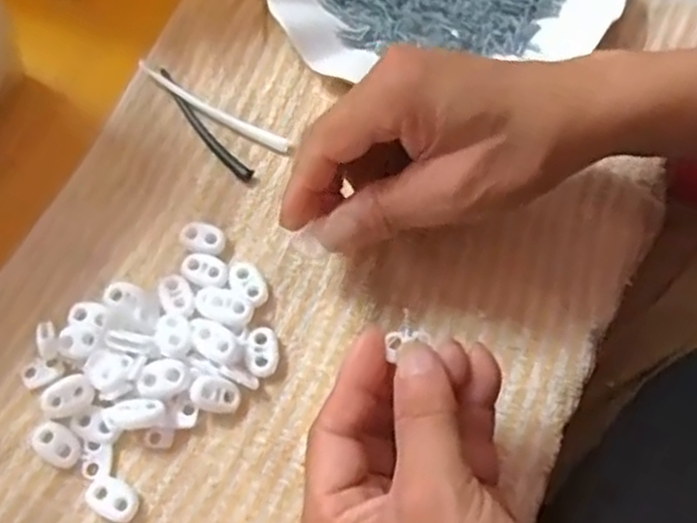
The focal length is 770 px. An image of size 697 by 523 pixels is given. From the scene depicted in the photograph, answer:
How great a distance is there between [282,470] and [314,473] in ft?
0.173

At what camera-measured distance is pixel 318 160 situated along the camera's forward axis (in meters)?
0.307

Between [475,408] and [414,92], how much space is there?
123 mm

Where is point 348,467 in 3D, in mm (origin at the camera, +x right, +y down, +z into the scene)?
(0, 74, 281)

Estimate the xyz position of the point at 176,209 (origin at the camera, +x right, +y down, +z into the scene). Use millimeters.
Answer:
(-85, -26, 375)

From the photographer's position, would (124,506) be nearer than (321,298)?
Yes

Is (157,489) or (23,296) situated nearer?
(157,489)

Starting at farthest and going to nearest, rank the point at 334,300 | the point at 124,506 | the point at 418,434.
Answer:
the point at 334,300 → the point at 124,506 → the point at 418,434

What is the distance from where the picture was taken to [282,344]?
349 millimetres

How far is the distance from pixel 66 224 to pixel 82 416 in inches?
3.92

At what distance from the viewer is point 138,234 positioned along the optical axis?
1.213 feet

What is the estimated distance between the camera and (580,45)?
1.307 feet

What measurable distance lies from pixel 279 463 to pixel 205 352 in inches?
2.23

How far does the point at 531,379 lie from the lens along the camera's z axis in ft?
1.116

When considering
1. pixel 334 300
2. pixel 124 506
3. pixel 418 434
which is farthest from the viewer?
pixel 334 300

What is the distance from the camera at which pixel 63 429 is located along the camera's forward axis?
1.071 ft

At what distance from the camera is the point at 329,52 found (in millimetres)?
394

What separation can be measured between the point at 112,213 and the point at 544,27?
243 mm

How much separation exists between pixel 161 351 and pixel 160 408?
24 millimetres

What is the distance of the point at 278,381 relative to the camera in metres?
0.342

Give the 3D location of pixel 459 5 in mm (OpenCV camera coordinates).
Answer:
(60, -138, 414)

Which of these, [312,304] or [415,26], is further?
[415,26]

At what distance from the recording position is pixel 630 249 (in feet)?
1.169
